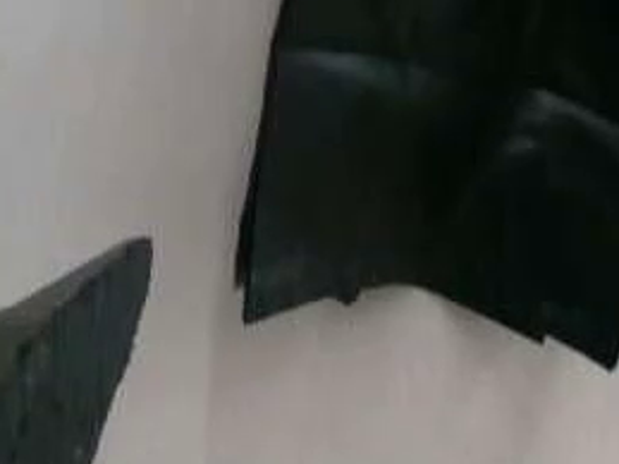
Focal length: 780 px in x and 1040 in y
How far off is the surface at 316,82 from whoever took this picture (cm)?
Approx. 41.1 cm.
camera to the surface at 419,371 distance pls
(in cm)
Approx. 56.8 cm.
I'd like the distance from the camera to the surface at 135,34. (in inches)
Approx. 17.5 in.
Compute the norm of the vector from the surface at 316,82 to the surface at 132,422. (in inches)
Approx. 8.7 in.
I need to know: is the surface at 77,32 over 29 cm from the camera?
Yes.
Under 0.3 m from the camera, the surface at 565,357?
No.
